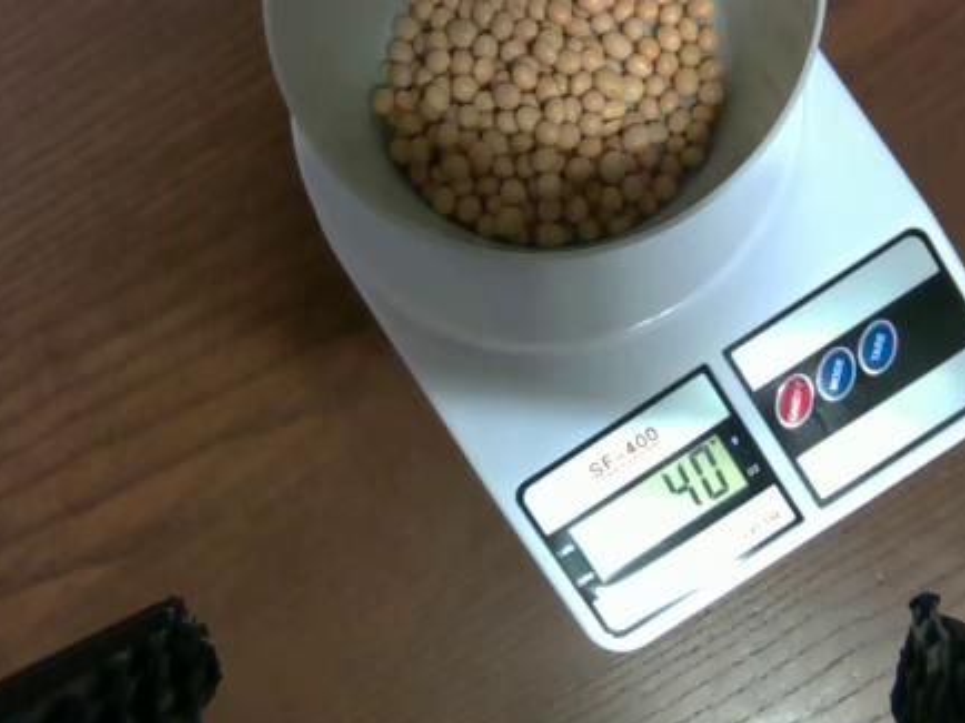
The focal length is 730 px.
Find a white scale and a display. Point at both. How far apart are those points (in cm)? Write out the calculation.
White scale: at (679, 441), depth ≈ 21.1 cm
Display: at (699, 479), depth ≈ 21.2 cm
Gap in the image plane ≈ 1.3 cm
Depth gap = 21.2 - 21.1 = 0.1 cm
Total distance = √(gap in the image plane² + depth gap²) = √(1.3² + 0.1²) = 1.3 cm
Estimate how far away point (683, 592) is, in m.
0.21
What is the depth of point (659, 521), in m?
0.21
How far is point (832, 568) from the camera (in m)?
0.23
